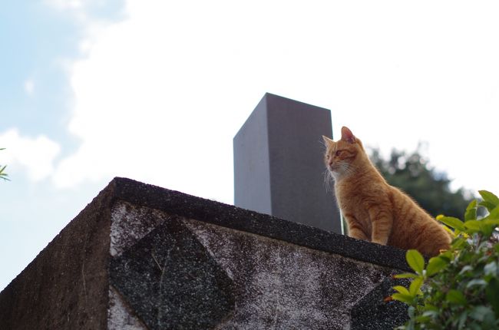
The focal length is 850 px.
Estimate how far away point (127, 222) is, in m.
1.38
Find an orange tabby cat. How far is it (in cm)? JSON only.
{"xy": [378, 202], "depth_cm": 210.5}
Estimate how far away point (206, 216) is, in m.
1.44
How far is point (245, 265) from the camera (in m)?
1.44
